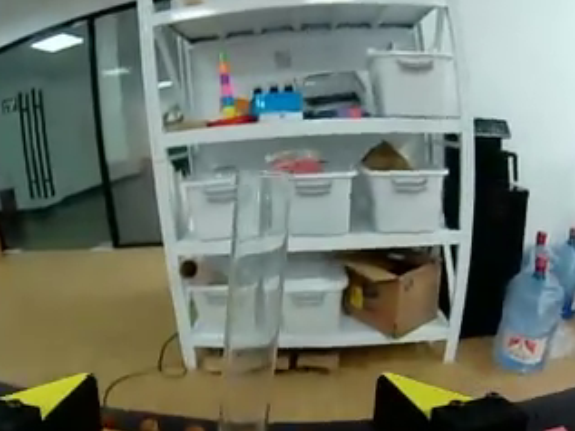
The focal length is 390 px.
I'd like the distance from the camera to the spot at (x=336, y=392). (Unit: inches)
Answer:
53.3in
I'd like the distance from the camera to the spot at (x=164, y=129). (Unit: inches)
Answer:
53.5in
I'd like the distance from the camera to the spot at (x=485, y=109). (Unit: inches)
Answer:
67.3in
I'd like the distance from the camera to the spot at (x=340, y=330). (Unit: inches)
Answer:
58.8in
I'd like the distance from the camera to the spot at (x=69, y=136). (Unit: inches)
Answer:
122.9in
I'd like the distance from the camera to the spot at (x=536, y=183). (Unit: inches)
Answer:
69.7in
